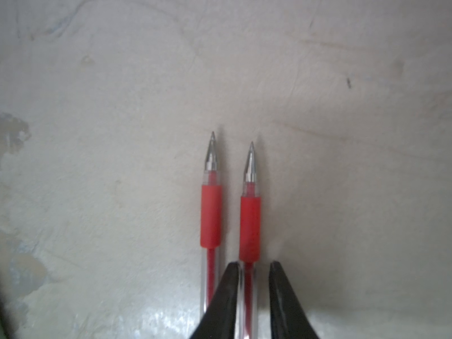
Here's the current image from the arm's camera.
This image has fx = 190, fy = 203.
To face the red pen seen at column 210, row 193 head-on, the arm should shift in its camera frame up.
The side-to-side move that centers the gripper on the red pen seen at column 210, row 193 is 2.0 cm left.
Looking down the gripper's axis, the fingertips are behind the red pen seen at column 210, row 193 by 1.9 cm.
